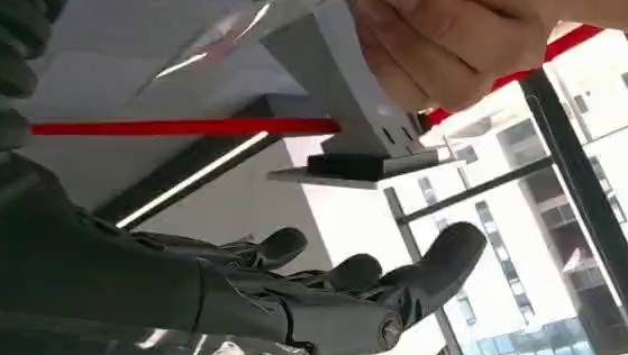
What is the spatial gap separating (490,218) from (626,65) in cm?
145.8

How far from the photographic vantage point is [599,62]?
3.091m

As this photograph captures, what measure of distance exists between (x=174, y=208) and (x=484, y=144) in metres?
2.521

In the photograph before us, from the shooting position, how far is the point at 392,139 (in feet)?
4.002

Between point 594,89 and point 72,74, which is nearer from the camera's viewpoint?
point 72,74

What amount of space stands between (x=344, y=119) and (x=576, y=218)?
2848 mm

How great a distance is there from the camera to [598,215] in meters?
3.106

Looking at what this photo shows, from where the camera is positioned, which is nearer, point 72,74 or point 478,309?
point 72,74

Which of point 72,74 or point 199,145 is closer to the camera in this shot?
point 72,74

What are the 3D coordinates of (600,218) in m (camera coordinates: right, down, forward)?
(1.922, 0.277, 3.098)

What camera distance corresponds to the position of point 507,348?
3756 millimetres

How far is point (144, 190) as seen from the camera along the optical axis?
425.2 cm

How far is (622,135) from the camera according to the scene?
9.916ft

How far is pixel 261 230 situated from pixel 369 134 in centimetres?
250.2

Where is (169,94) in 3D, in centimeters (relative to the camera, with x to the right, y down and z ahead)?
(-82.2, -47.7, 285.3)

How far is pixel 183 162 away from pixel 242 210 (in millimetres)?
701

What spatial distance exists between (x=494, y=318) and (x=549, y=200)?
1.047 metres

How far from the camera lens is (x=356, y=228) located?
3.662m

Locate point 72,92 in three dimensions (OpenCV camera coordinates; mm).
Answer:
(-1144, -408, 2407)

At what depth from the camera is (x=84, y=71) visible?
7.459ft

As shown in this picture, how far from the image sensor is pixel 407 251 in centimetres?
405.8
